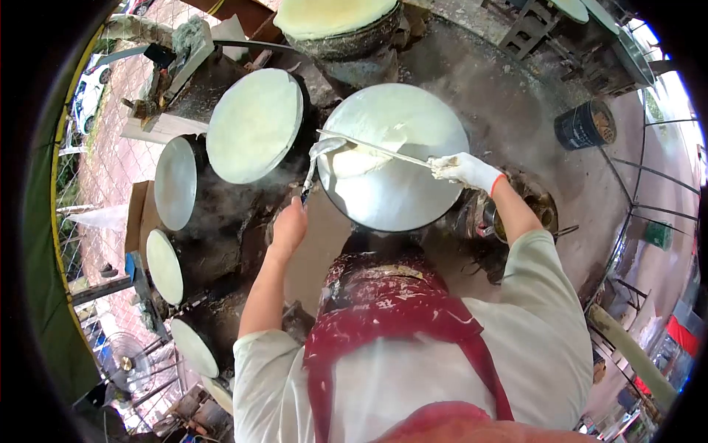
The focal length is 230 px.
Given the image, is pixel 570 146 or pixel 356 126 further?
pixel 570 146

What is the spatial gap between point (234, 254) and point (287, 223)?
957 millimetres

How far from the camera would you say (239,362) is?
0.277 metres

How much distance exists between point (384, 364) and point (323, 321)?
139 millimetres

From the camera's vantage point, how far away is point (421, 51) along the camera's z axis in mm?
1130

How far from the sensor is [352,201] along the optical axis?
57.7cm

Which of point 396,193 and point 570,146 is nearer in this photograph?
point 396,193

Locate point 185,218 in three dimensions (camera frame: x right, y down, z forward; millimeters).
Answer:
(-673, -65, 626)

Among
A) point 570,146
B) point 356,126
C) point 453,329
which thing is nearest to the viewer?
point 453,329

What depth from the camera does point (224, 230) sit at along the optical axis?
1.008 meters

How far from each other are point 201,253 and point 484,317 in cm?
116.6

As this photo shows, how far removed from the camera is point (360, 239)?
4.263 feet

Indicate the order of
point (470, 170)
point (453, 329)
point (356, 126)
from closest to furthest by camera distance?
point (453, 329) → point (470, 170) → point (356, 126)

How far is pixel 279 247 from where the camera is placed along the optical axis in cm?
41.8

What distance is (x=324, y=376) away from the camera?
214mm

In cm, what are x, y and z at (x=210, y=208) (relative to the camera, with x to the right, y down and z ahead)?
(-75.1, -12.8, 87.5)

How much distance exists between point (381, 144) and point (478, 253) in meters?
0.465

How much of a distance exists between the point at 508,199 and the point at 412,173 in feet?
0.791

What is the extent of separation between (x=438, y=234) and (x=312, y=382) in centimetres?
118.4

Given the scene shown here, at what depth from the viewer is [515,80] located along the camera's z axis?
108.8cm

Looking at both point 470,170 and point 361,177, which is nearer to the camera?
point 470,170

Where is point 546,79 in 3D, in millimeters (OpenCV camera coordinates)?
(1384, -1226, 1027)

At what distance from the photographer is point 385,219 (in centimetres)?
58.5
